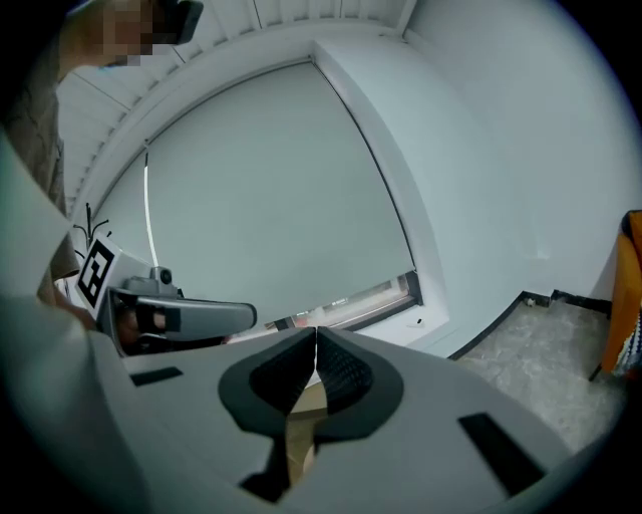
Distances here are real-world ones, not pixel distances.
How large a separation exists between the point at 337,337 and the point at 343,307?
3.525 feet

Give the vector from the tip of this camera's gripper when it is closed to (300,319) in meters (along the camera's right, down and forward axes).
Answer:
(-0.137, 0.429, 0.978)

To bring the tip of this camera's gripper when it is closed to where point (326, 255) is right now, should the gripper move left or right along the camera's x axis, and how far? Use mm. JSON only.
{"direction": "right", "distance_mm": 45}

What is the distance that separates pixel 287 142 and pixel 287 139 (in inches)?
0.94

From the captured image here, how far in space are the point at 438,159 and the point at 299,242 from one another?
88.9 cm

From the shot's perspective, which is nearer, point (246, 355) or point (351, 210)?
point (246, 355)

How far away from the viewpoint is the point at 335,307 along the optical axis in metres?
1.095

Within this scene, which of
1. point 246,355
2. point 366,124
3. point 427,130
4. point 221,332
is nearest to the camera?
point 246,355

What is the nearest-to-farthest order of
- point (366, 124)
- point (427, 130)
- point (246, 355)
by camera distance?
point (246, 355) → point (427, 130) → point (366, 124)

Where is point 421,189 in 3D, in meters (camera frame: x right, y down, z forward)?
(0.486, -0.316, 0.608)

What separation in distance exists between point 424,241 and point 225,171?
1.244 m

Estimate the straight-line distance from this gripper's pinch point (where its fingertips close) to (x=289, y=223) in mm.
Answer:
762

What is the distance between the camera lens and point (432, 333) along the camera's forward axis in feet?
2.108

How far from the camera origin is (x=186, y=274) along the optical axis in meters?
0.832

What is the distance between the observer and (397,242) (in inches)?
32.46

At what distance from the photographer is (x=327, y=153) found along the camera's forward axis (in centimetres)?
80.0

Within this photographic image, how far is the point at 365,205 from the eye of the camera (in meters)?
0.815

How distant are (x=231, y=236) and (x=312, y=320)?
81.0cm

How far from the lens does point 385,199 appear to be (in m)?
0.816

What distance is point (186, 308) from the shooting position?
0.087 metres

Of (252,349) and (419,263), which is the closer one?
(252,349)

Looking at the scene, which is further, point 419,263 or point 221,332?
point 419,263

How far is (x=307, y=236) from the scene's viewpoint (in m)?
0.818

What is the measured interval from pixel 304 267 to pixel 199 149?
1157 millimetres

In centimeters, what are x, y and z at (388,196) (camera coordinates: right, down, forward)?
(40.8, -35.1, 81.6)

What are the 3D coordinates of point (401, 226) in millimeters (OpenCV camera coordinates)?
(487, -174, 826)

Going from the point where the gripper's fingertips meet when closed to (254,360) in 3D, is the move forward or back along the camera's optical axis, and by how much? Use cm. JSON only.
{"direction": "back", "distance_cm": 4.9}
